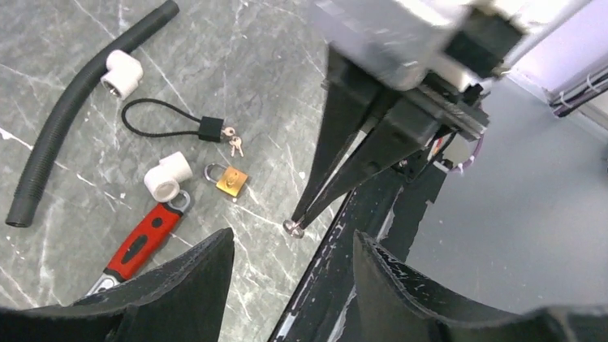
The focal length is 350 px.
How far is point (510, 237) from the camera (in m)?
0.583
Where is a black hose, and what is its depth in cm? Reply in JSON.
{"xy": [55, 129], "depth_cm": 43.9}
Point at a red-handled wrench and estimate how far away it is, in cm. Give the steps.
Location: (156, 227)
Edges: (127, 236), (150, 255)
Span in the image = √((150 − 127)² + (255 − 236)²) = 30 px
True span ≈ 3.6 cm
Distance from the camera = focal length × true span / span in the image = 350 × 3.6 / 30 = 42.0 cm
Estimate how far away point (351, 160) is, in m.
0.188
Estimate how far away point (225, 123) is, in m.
0.522
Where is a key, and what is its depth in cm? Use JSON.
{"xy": [235, 142], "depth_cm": 51.3}
